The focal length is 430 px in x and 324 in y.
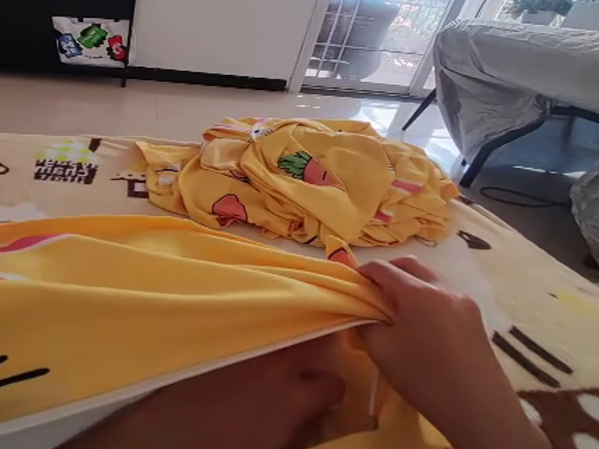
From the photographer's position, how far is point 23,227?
1.158 feet

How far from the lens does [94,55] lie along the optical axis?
6.277 feet

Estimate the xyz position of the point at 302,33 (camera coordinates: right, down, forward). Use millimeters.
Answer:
(56, -1456, 2327)

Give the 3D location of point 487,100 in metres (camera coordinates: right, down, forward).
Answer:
(0.697, -0.621, 1.709)

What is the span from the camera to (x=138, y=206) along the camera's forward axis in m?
0.628

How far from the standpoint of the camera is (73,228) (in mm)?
358

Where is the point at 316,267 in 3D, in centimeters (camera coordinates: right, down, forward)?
(0.8, 3.5, 32.7)

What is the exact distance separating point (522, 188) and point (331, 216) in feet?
5.777

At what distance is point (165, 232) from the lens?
36.7cm

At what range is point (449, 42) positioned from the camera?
1.434 m

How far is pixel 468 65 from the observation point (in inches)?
57.04

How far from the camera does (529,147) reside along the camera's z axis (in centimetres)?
219.7

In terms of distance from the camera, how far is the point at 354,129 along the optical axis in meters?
0.895

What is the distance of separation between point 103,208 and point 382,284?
451 mm
